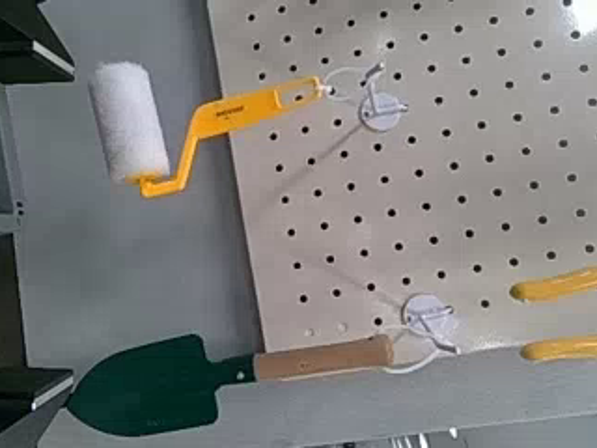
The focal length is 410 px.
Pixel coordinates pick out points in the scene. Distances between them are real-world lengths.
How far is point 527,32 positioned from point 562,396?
30.7cm

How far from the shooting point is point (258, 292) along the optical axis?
13.80 inches

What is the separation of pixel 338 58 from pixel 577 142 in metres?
0.21

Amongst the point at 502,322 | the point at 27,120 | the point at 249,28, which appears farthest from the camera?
the point at 27,120

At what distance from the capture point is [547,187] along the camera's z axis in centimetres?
33.9

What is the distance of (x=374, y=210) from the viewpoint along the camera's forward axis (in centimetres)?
34.8

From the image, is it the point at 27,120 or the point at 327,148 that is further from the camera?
the point at 27,120

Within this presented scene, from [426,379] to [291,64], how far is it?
30.5cm

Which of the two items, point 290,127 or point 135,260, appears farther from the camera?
point 135,260

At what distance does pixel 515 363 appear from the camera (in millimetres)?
358

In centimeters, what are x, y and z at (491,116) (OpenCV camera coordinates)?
(15.9, -8.9, 34.6)

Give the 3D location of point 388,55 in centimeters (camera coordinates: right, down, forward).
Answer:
(7.8, -14.7, 35.7)

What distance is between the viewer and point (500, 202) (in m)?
0.34

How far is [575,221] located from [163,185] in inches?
12.63

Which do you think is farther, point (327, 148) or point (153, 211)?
point (153, 211)

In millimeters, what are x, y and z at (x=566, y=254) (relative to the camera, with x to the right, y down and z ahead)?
(211, 25, 334)

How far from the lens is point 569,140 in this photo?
341 millimetres

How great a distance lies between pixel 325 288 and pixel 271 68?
20.3 cm

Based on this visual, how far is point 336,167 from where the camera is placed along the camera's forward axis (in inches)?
13.90

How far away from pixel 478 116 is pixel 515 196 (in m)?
0.07

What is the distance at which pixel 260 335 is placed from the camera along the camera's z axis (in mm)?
379

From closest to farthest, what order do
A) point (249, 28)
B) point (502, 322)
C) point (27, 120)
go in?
point (502, 322)
point (249, 28)
point (27, 120)

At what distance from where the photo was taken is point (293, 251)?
0.35 m
